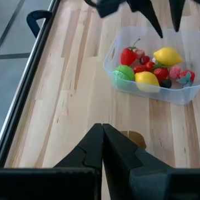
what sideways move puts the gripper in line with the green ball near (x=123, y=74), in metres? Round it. Right by 0.07 metres
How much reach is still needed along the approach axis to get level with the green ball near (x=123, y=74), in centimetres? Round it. 31 centimetres
